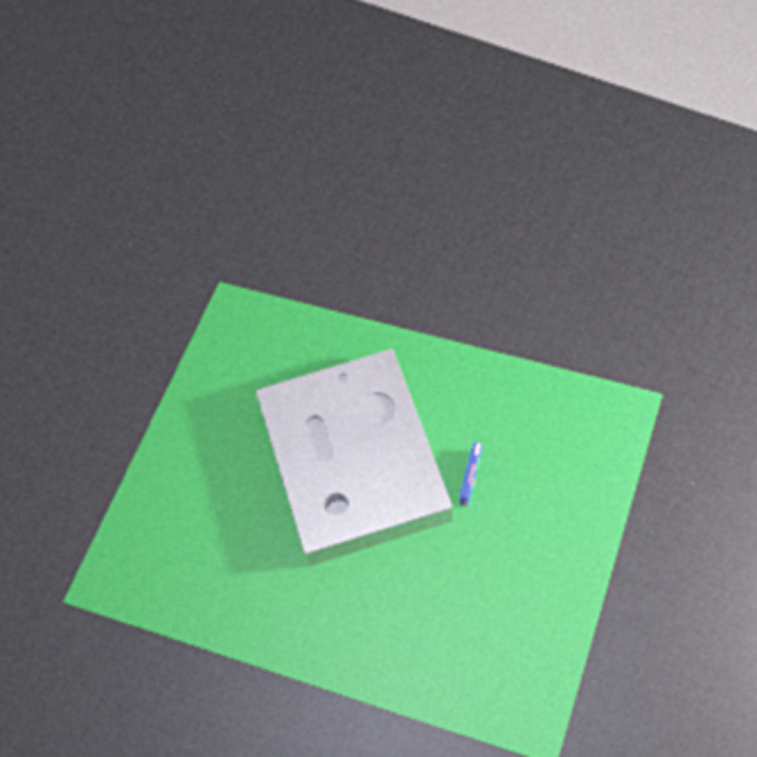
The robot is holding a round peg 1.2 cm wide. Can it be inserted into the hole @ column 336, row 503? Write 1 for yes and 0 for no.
1
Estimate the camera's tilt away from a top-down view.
31 degrees.
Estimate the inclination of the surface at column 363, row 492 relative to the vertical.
90 degrees.
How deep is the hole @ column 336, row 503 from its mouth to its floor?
1.6 cm.
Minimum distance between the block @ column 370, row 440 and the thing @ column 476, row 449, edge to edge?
0.9 cm.
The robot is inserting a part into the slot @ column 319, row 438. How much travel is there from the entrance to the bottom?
0.6 cm.
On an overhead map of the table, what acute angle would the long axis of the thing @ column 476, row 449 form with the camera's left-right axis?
75 degrees.
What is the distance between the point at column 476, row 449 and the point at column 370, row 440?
8.4 cm.
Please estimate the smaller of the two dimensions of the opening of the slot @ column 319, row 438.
1.5 cm.
